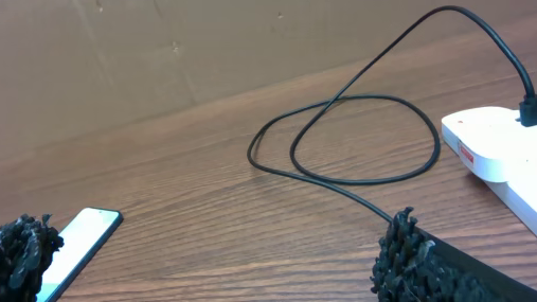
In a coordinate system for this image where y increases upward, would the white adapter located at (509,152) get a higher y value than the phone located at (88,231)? yes
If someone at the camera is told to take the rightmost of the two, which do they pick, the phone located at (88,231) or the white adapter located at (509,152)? the white adapter
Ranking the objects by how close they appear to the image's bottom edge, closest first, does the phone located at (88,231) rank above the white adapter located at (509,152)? yes
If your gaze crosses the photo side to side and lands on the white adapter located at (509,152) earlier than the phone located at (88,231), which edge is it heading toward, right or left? left
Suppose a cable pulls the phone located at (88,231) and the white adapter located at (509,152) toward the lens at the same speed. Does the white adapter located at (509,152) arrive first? yes
